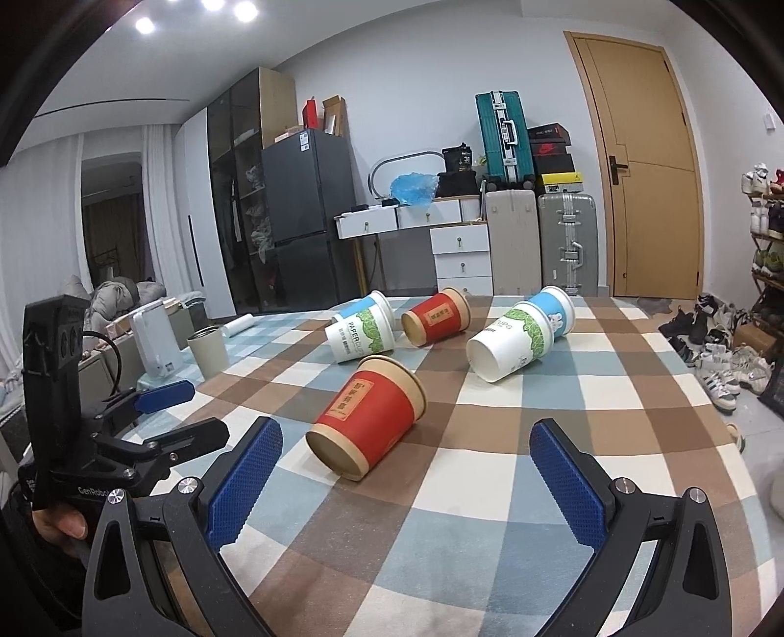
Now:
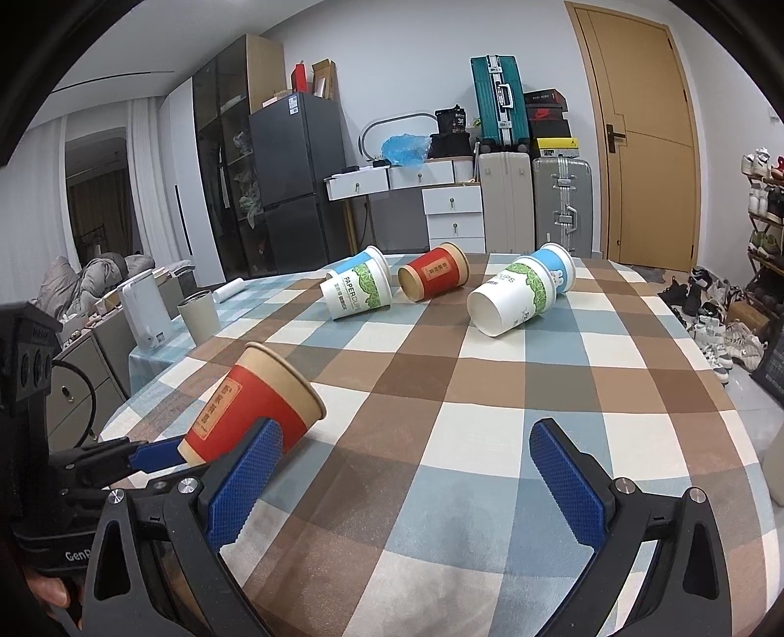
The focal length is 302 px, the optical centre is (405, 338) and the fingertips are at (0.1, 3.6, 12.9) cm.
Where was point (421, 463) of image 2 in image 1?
[413, 506]
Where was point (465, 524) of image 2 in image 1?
[452, 564]
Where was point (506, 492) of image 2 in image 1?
[493, 534]
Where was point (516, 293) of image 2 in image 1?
[513, 340]
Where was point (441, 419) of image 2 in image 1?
[435, 464]
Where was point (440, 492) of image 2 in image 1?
[430, 533]
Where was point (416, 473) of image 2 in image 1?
[408, 515]
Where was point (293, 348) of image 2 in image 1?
[298, 390]
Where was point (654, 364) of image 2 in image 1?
[651, 404]
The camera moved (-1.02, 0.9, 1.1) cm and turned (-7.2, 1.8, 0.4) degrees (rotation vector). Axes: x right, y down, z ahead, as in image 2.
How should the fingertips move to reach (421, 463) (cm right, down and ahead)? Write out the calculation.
Match in image 1: (413, 506)
Lens distortion: significant, but it mostly cancels in the depth
Corrected for the turn = (413, 506) rotated by (7.2, -1.8, -0.4) degrees = (404, 459)
Shift in x = 404 − 421 = -17 px
Pixels from centre = 404 − 405 = -1 px
Depth = (focal length × move right − pixels from centre × move ahead) / shift = (302 × (-1.02) − (-1) × 1.1) / (-17) = (-308.04 − (-1.1)) / (-17) = -306.94 / (-17) = 18.1 cm
Right of the camera ≈ 1.0 cm
Down from the camera ≈ 8.0 cm
From the fingertips = (right, down, depth) − fingertips = (1.0, 8.0, 18.1) − (0.1, 3.6, 12.9) = (0.9, 4.4, 5.2) cm
Between the fingers? no
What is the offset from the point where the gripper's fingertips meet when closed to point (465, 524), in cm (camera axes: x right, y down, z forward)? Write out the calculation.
Match in image 1: (452, 564)
Lens distortion: significant, but it mostly cancels in the depth
Corrected for the turn = (452, 564) rotated by (7.2, -1.8, -0.4) degrees = (440, 509)
Shift in x = 440 − 465 = -25 px
Pixels from centre = 440 − 405 = 35 px
Depth = (focal length × move right − pixels from centre × move ahead) / shift = (302 × (-1.02) − 35 × 1.1) / (-25) = (-308.04 − 38.5) / (-25) = -346.54 / (-25) = 13.9 cm
Right of the camera ≈ 3.2 cm
Down from the camera ≈ 10.1 cm
From the fingertips = (right, down, depth) − fingertips = (3.2, 10.1, 13.9) − (0.1, 3.6, 12.9) = (3.1, 6.5, 1.0) cm
Between the fingers? no
